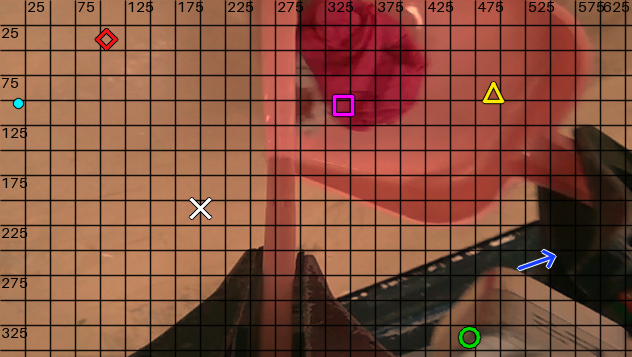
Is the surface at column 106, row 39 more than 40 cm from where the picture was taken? No.
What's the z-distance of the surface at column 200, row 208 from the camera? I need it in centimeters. Around 31.9 cm.
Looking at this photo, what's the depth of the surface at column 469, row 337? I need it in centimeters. Around 12.7 cm.
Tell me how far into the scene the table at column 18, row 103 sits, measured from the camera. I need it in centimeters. Around 25.1 cm.
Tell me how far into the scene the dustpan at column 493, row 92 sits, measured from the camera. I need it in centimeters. Around 26.7 cm.
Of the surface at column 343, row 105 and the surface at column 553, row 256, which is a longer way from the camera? The surface at column 343, row 105.
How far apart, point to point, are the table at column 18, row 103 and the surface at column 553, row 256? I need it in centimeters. Around 26.8 cm.
